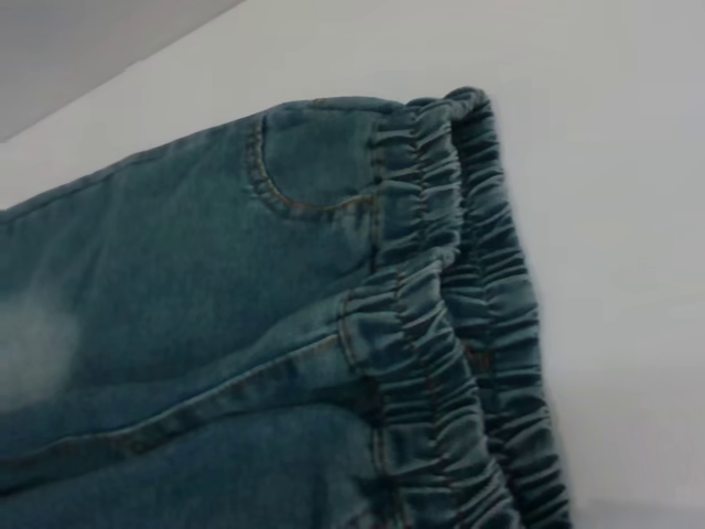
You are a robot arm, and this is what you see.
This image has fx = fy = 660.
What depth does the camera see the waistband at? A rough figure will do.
Approximately 27 cm.
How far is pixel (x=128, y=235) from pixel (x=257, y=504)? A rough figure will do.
Approximately 19 cm.
